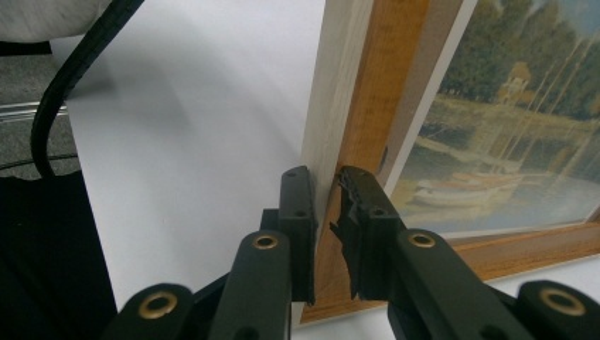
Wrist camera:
Q1. Nearer to camera: the surface at (159, 29), or the surface at (556, 254)? Reply in plain English.
A1. The surface at (556, 254), I think.

Q2. Nearer to camera: the surface at (212, 54), or the surface at (258, 20)? Reply in plain English.
A2. The surface at (212, 54), I think.

Q3. Nearer to camera: the surface at (248, 157), or the surface at (51, 190)? Reply in plain English.
A3. The surface at (248, 157), I think.

Q4. Estimate the distance from the camera to the surface at (258, 223). Reply in plain English.
A4. It's roughly 17.9 centimetres from the lens.

Q5. How far apart, point to point, are the surface at (258, 20) and the surface at (556, 254)? Reply in plain English.
A5. About 35.6 centimetres apart.

